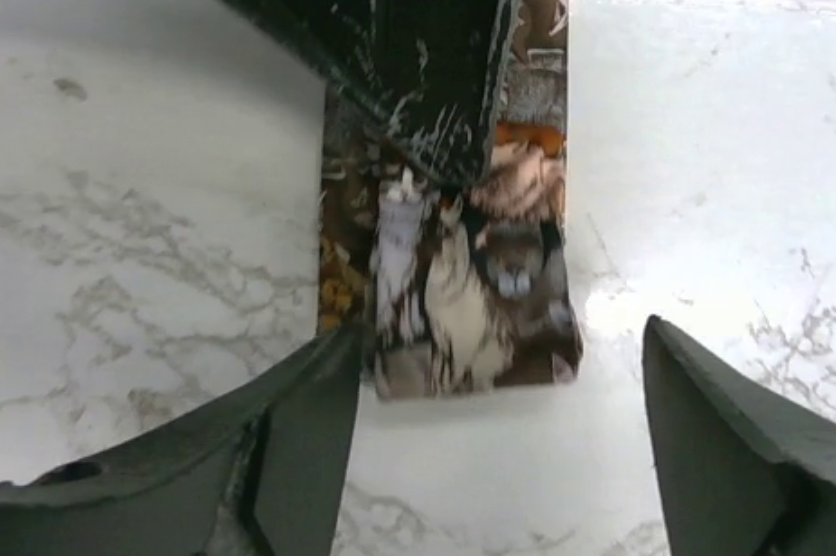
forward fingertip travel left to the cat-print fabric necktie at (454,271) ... 1.3 cm.
